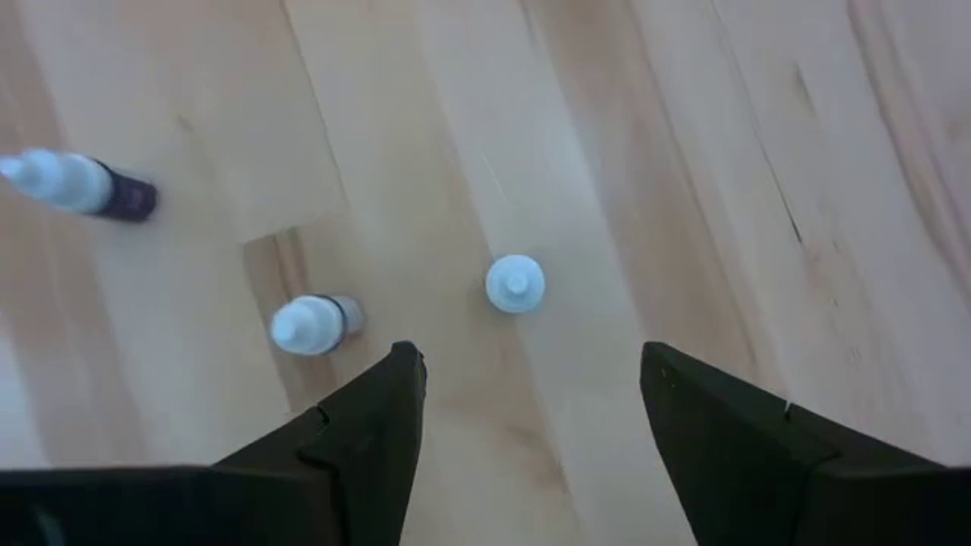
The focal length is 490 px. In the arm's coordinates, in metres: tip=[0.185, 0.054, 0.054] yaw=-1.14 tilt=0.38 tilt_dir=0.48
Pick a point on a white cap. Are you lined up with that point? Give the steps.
White cap: pixel (513, 279)
Where the gripper would land: (519, 329)
Error right in the picture ≈ -0.003 m
Error up in the picture ≈ 0.018 m
Picture right, in the arm's axes = (cos(yaw), sin(yaw)) = (cos(-1.14), sin(-1.14)) = (0.418, -0.909)
Picture up, in the arm's axes = (-sin(yaw), cos(yaw)) = (0.909, 0.418)
Move = error right · picture right + error up · picture up = -0.003 · (0.418, -0.909) + 0.018 · (0.909, 0.418) = (0.015, 0.010) m
Goal = tip + move = (0.185, 0.054) + (0.015, 0.010) = (0.200, 0.064) m
Length of the move = √(0.015² + 0.010²) = 0.018 m
Lined up (within 0.02 m)? 0.018 < 0.02, so yes
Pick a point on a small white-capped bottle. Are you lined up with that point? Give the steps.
Small white-capped bottle: pixel (319, 319)
Where the gripper would land: (519, 329)
Error right in the picture ≈ -0.060 m
Error up in the picture ≈ 0.006 m
Picture right, in the arm's axes = (cos(yaw), sin(yaw)) = (cos(-1.14), sin(-1.14)) = (0.418, -0.909)
Picture up, in the arm's axes = (-sin(yaw), cos(yaw)) = (0.909, 0.418)
Move = error right · picture right + error up · picture up = -0.060 · (0.418, -0.909) + 0.006 · (0.909, 0.418) = (-0.020, 0.057) m
Goal = tip + move = (0.185, 0.054) + (-0.020, 0.057) = (0.165, 0.111) m
Length of the move = √((-0.020)² + 0.057²) = 0.060 m
Lined up (within 0.02 m)? 0.060 ≥ 0.02, so no
